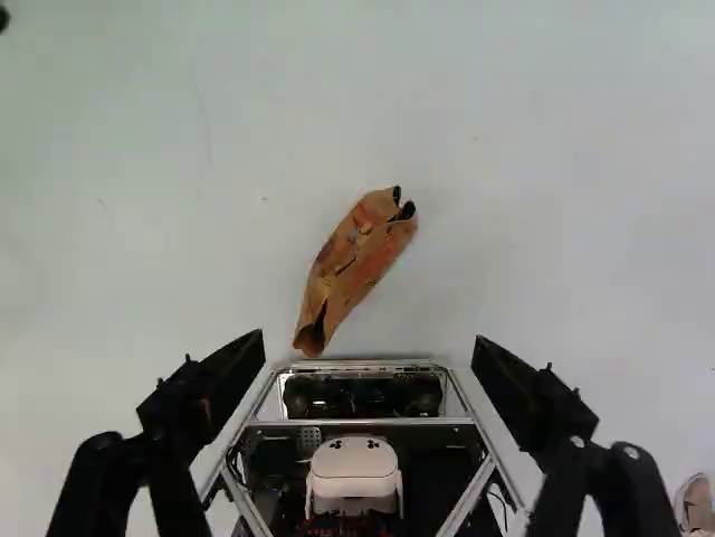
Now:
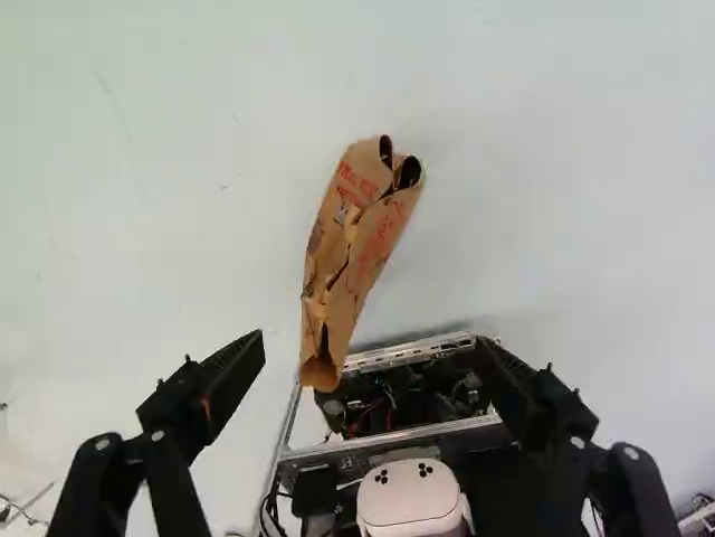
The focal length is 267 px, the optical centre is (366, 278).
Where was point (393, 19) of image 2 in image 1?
[417, 123]
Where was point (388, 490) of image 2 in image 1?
[339, 453]
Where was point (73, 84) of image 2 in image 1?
[179, 96]
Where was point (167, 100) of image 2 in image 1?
[246, 128]
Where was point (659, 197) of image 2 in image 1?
[587, 286]
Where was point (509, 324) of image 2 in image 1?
[463, 366]
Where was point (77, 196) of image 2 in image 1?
[144, 173]
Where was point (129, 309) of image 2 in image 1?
[142, 275]
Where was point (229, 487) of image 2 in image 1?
hidden
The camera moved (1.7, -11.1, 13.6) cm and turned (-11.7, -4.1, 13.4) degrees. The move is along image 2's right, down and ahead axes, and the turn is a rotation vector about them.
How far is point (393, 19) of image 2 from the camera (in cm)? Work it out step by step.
Match in image 1: (417, 123)
Lens distortion: small
Corrected for the turn = (417, 123) rotated by (11.7, 4.1, -13.4) degrees = (396, 24)
Shift in y = 24 - 19 = 5 px, too small to triangulate
Depth by eye ≈ 47.4 cm
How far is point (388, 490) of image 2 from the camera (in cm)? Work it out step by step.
Match in image 1: (339, 453)
Lens distortion: small
Corrected for the turn = (339, 453) rotated by (11.7, 4.1, -13.4) degrees = (391, 383)
Shift in y = 383 - 490 = -107 px
Pixels from centre = 383 - 278 = 105 px
Depth = (focal length · move down - pixels from centre · move ahead) / shift = (267 · (-11.1) - 105 · 13.6) / (-107) = (-2963.7 - 1428) / (-107) = -4391.7 / (-107) = 41.0 cm
